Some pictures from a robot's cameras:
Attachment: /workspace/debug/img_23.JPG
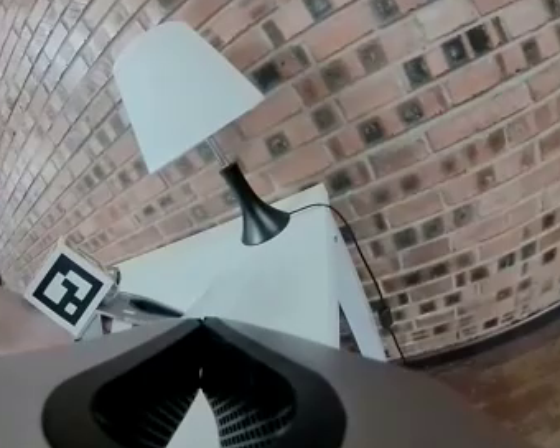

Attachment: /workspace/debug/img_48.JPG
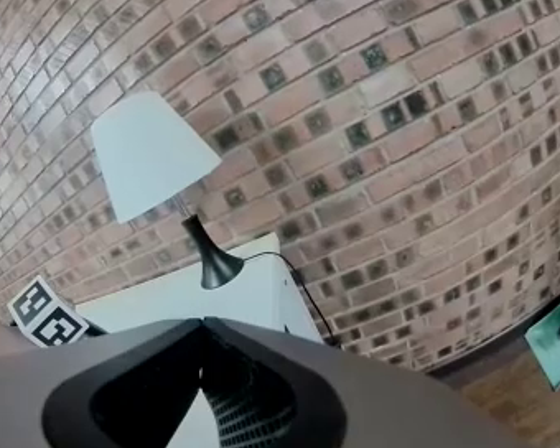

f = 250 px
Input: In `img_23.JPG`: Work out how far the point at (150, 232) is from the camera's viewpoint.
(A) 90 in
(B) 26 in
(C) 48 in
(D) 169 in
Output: B
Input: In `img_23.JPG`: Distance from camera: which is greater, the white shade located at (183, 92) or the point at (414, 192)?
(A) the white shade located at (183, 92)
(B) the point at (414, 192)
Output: B
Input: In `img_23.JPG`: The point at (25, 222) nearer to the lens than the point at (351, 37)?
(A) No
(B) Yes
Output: A
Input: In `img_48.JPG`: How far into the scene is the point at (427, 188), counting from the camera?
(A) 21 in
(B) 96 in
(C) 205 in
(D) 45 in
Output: A
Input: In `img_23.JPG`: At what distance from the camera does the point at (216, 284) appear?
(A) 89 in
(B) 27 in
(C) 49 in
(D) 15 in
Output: D
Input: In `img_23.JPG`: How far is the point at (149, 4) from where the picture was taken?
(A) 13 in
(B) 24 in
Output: A
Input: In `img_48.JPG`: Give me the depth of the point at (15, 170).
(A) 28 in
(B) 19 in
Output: B
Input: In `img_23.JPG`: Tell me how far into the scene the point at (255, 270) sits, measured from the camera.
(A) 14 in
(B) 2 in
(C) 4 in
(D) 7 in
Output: A
